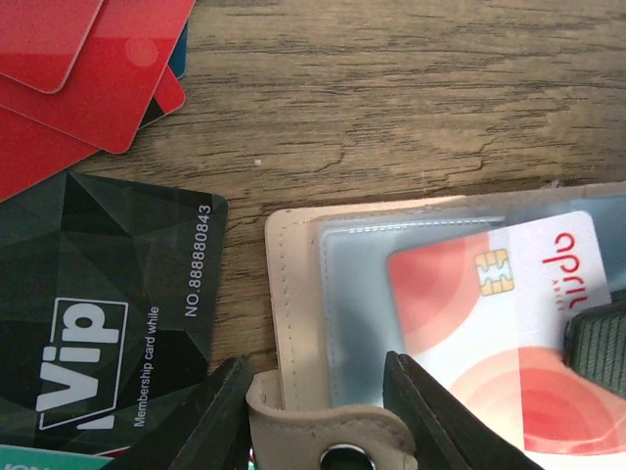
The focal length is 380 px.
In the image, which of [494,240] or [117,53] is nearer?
[117,53]

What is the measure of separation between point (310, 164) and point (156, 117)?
3.8cm

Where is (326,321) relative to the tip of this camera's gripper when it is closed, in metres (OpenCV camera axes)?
(0.002, -0.014, 0.002)

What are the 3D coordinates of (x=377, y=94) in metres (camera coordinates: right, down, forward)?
(0.016, -0.039, 0.104)

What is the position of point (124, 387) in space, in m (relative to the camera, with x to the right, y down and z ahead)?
(-0.045, 0.035, 0.089)

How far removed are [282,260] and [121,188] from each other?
0.133 ft

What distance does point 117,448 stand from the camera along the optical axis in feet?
0.293

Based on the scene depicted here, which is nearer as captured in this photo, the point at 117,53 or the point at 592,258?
the point at 117,53

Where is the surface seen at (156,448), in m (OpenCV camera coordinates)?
(-0.023, 0.030, 0.055)

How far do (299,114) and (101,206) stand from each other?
5.2 centimetres

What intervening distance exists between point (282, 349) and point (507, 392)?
6.5cm

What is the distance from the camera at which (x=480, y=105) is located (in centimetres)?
11.3

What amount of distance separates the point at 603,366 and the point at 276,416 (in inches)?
3.22

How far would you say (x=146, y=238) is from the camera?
3.49 inches

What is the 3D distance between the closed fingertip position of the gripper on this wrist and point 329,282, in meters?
0.024

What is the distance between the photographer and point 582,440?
0.360 ft

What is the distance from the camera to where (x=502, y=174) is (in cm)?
11.7

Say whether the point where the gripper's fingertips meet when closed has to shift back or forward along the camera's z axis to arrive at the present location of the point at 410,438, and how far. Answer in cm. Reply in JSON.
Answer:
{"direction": "back", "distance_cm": 2.4}

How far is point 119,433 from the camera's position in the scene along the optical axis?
8.9cm

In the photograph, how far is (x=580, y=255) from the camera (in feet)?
0.339

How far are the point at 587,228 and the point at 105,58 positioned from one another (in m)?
0.127

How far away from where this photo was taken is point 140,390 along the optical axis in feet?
0.295

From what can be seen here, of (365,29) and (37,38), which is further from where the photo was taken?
(365,29)

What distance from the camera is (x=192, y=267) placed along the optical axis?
0.302 ft

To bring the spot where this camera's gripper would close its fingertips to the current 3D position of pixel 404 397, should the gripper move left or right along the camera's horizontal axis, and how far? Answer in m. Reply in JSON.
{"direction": "right", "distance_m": 0.017}
